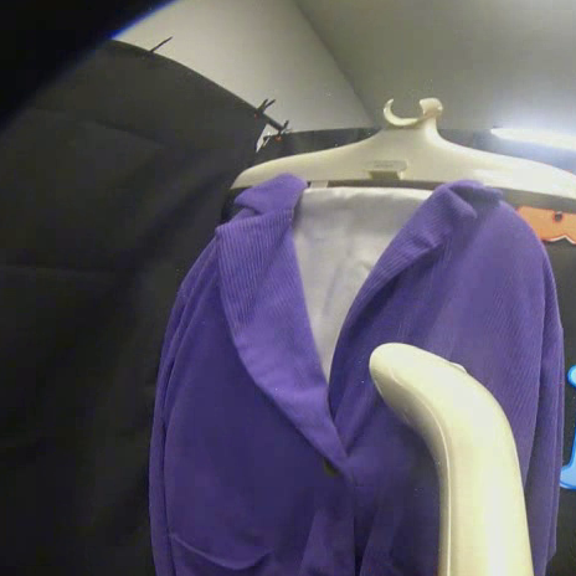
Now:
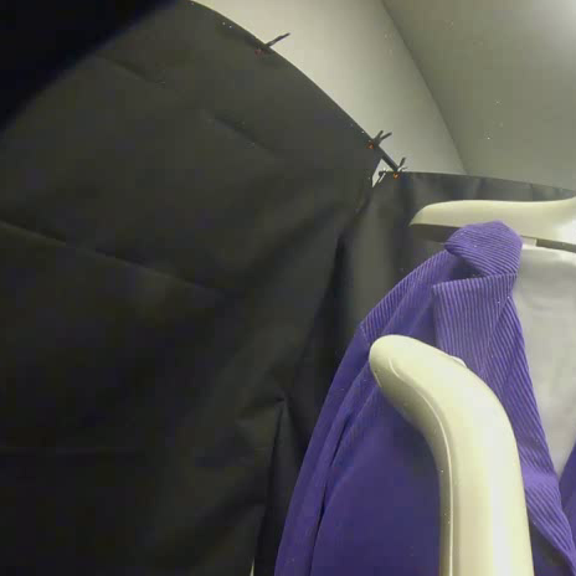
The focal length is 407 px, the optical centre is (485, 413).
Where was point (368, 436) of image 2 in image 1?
[186, 371]
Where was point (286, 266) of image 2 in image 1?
[171, 239]
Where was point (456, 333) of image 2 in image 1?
[229, 277]
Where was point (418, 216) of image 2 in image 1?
[239, 181]
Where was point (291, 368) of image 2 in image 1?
hidden
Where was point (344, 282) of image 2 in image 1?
hidden
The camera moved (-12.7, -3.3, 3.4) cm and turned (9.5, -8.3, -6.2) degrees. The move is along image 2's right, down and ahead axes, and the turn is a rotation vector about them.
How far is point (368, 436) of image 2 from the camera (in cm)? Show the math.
Same point in image 1: (186, 371)
Lens distortion: too large to triangulate
Depth ≈ 28.5 cm
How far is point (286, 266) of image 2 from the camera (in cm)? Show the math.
Same point in image 1: (171, 239)
Lens distortion: too large to triangulate
Depth ≈ 78.5 cm
